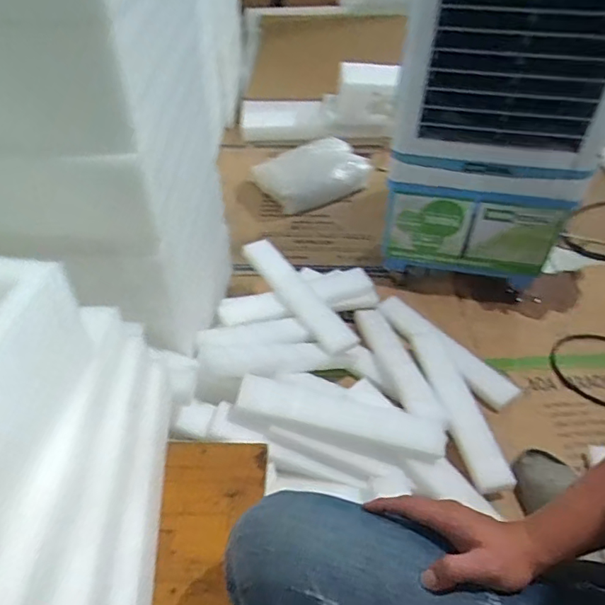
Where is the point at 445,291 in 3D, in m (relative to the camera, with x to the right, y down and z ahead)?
(0.413, -0.029, 1.486)

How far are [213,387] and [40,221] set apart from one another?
0.441 metres

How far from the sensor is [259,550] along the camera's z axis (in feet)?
1.526

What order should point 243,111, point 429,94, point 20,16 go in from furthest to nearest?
point 243,111, point 429,94, point 20,16

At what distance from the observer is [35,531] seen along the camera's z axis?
1.541 ft

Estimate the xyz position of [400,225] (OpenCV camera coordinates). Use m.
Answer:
(0.266, -0.207, 1.395)

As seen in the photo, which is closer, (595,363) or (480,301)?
(595,363)

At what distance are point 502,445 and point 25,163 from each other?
108.1 centimetres

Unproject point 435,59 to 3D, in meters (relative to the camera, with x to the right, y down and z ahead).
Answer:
(0.278, -0.506, 1.097)

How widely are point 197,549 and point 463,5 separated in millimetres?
1076

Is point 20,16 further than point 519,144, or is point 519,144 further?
point 519,144

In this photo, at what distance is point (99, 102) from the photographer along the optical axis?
2.180 ft

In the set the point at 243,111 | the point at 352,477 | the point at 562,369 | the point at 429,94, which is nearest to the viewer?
the point at 352,477

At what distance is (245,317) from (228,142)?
3.907 feet

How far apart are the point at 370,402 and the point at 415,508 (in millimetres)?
537

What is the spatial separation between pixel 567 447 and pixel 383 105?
160.0 cm

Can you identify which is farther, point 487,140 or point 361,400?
point 487,140

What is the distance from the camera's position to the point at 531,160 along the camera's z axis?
1.205 metres

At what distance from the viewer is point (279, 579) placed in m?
0.453

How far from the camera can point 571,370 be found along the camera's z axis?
4.316ft

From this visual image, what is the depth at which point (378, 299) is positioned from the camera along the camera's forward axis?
1411 millimetres

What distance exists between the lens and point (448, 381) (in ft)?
4.061

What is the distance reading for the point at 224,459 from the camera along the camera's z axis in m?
0.738
